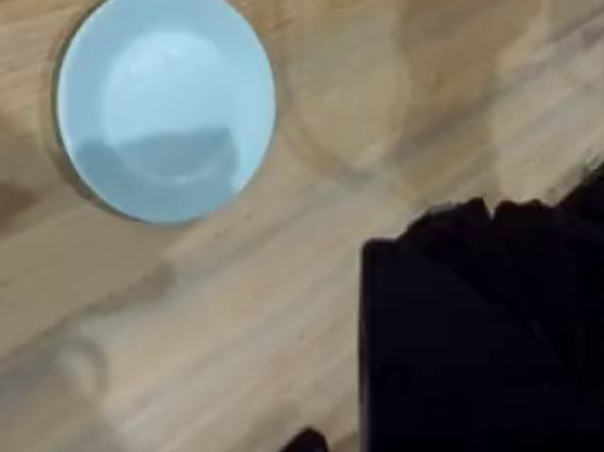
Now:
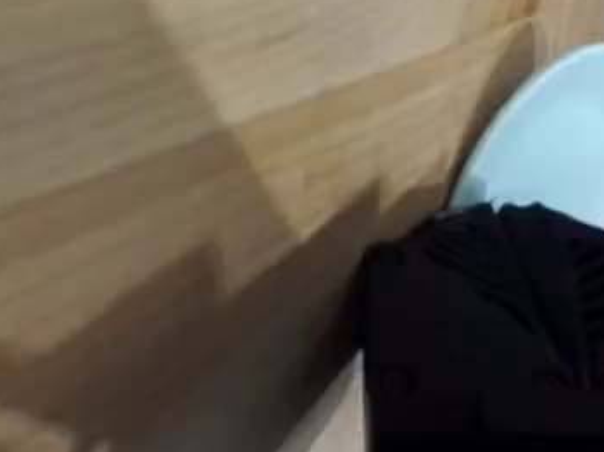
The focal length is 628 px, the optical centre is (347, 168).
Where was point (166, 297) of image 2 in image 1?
out of view
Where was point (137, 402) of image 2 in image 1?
out of view
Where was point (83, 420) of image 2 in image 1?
out of view
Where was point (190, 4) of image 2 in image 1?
out of view
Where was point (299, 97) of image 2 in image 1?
out of view
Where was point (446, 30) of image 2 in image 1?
out of view
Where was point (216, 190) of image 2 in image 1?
out of view
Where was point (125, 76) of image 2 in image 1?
out of view
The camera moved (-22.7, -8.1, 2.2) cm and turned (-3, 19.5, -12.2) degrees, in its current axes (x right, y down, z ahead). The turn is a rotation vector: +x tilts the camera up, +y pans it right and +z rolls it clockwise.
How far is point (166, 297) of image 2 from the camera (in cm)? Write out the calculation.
Same point in image 1: out of view, so can't triangulate
Depth by eye ≈ 9.2 cm
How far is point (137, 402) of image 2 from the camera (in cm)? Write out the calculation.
Same point in image 1: out of view, so can't triangulate
Depth by eye ≈ 9.4 cm
